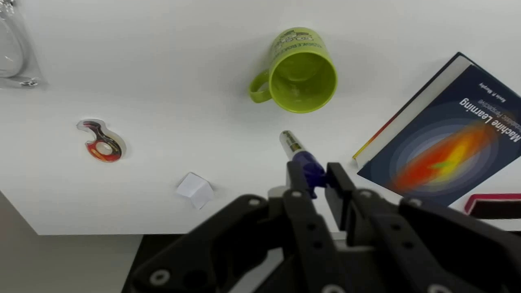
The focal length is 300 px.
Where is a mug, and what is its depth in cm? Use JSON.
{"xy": [299, 76], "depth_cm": 46.0}
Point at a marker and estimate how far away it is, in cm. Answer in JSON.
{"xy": [306, 158], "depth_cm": 18.9}
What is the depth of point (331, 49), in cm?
44.6
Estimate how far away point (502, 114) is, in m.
0.460
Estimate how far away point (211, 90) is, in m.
0.492
